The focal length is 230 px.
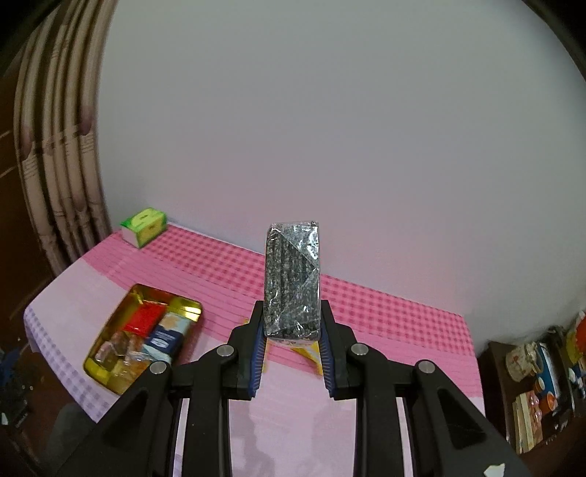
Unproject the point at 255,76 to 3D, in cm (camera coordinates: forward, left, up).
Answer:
(39.8, 8.4, 38.9)

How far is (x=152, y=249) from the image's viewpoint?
56.9 cm

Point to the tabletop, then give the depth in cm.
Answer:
(385, 319), 51.4 cm

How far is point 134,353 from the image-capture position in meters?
0.300

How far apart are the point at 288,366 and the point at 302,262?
0.345 meters

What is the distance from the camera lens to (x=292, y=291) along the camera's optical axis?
0.105 m

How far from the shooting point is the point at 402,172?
1.415ft

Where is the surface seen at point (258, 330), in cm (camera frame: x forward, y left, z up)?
(9.2, 1.5, -3.5)

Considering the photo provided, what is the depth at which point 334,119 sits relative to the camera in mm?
413

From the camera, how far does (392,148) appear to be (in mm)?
411

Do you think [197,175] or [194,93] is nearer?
[194,93]

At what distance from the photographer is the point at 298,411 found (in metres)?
0.312

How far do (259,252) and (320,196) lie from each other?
0.817 feet

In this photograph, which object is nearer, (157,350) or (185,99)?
(157,350)

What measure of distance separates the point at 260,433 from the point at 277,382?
0.338 feet

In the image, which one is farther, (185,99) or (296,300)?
(185,99)

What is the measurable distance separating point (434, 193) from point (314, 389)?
1.570 ft

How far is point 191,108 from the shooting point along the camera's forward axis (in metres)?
0.469
